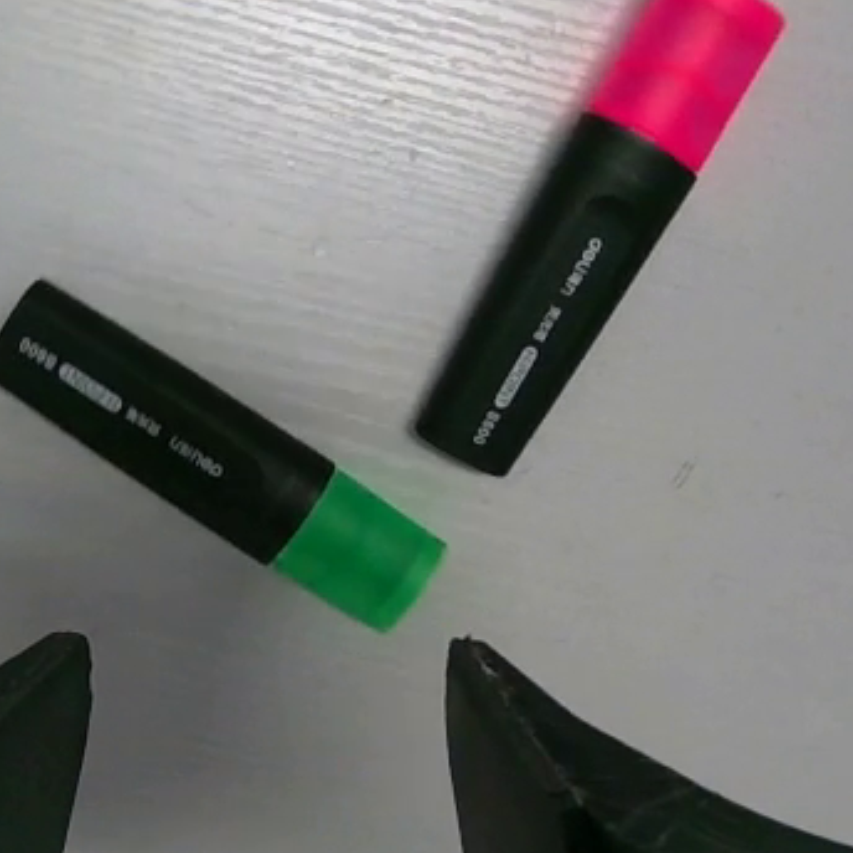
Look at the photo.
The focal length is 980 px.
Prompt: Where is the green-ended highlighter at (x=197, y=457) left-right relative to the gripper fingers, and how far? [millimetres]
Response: 16 millimetres to the left

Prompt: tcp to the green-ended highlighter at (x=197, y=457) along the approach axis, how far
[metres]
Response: 0.061 metres

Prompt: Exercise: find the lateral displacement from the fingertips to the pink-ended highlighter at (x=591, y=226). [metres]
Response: 0.064 metres to the right

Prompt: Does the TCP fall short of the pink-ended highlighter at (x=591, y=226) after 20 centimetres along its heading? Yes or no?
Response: No

